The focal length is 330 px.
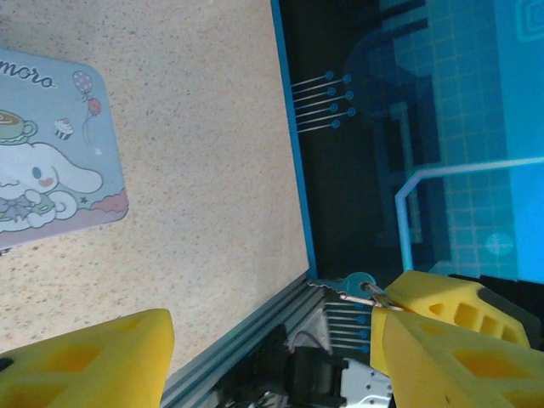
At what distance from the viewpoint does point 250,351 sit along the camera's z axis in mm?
542

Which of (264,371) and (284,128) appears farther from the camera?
(284,128)

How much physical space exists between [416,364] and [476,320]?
0.284ft

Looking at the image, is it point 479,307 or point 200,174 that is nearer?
point 479,307

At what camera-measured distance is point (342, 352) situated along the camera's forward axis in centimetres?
81.4

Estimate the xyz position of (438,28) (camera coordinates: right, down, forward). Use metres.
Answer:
(0.322, -0.339, 0.634)

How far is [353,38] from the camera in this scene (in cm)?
71.3

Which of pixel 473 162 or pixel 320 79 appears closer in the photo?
pixel 473 162

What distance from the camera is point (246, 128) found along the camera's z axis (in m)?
0.593

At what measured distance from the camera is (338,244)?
79.0 centimetres

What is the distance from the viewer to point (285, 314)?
65.2 centimetres

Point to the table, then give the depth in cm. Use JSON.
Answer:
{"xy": [205, 188], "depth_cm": 48.6}

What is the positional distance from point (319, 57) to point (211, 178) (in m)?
0.440

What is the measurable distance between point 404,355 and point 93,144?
268mm

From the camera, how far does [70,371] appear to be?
6.1 centimetres

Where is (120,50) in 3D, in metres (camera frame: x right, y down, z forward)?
(-0.175, -0.177, 0.379)

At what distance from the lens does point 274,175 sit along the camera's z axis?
67.1 cm

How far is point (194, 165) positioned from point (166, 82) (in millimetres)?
115
